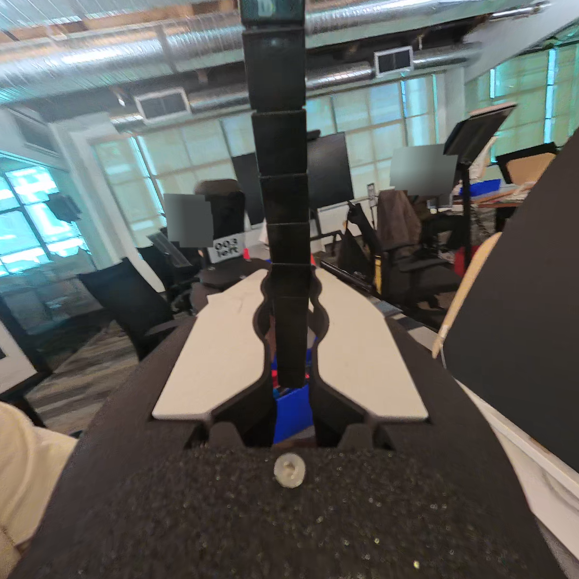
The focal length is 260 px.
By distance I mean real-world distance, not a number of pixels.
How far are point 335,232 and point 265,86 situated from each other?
13.826 ft

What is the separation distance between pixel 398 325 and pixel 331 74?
17.713 ft

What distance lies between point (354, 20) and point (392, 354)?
4.141 metres

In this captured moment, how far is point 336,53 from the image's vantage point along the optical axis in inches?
171.86

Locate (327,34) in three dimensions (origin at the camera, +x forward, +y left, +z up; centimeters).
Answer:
(295.8, -43.9, 288.9)

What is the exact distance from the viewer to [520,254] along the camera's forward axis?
0.318m

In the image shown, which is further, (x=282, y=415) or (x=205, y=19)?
(x=205, y=19)

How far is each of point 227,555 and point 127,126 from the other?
514.3cm

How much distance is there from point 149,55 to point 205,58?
546 millimetres

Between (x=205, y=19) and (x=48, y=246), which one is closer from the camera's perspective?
(x=205, y=19)

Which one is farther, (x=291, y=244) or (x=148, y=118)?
(x=148, y=118)

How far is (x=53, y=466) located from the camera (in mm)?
325

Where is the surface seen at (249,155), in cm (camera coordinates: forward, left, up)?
(363.9, 54.5, 186.1)

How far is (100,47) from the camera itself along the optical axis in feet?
8.155

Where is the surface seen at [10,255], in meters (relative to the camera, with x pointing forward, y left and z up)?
(4.358, 4.617, 0.547)

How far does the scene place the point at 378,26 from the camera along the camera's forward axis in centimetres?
303.9

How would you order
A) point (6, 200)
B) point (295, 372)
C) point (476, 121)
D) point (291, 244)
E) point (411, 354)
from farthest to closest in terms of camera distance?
1. point (6, 200)
2. point (476, 121)
3. point (295, 372)
4. point (291, 244)
5. point (411, 354)

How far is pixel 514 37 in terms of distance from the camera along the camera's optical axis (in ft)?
13.304

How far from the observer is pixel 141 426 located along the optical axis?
0.196 feet

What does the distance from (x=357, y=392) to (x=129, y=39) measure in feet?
12.303

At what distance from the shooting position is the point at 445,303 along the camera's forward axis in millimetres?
2151

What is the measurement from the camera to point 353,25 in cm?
291.1

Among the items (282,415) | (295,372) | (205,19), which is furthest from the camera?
(205,19)
